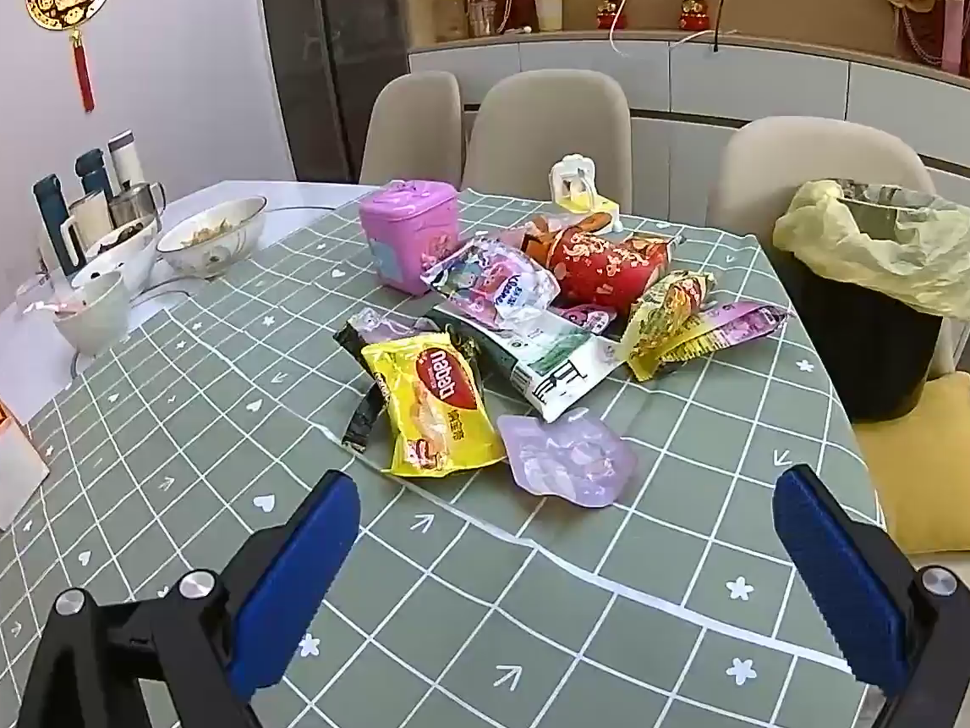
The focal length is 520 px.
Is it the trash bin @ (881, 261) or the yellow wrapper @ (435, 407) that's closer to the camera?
the yellow wrapper
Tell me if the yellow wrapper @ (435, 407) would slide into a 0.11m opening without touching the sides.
yes
